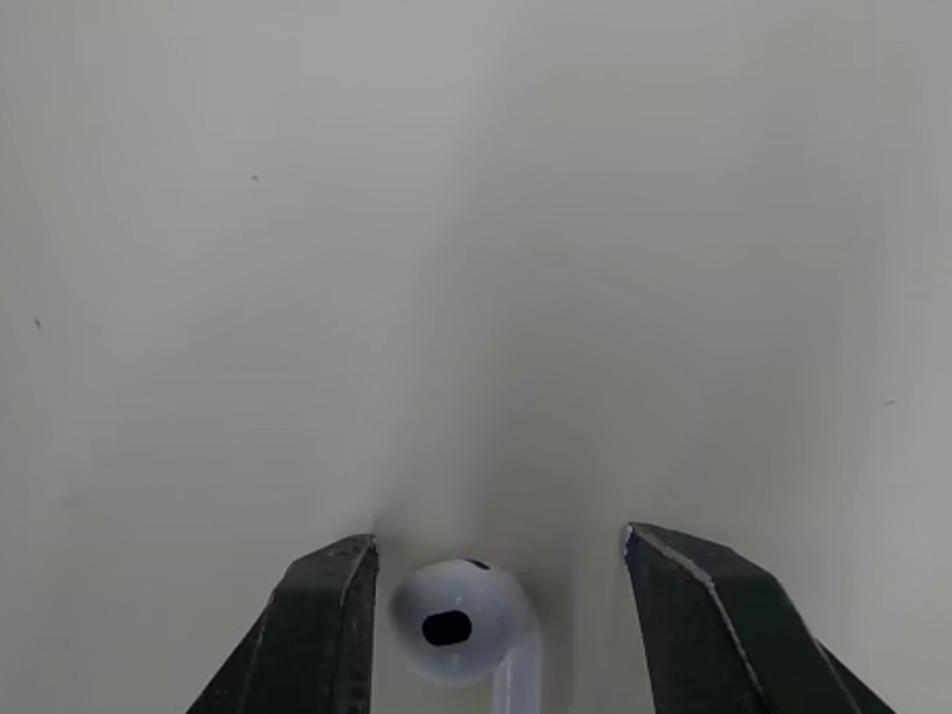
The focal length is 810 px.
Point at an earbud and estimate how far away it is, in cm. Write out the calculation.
Position in the image: (464, 619)
Opposite edges: (447, 684), (539, 630)
Apparent size = √((539 − 447)² + (684 − 630)²) = 107 px
Actual size ≈ 1.4 cm
Distance from the camera = focal length × actual size / apparent size = 810 × 1.4 / 107 = 10.6 cm
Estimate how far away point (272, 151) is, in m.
0.096
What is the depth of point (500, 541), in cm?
10.4
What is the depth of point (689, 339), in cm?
10.0
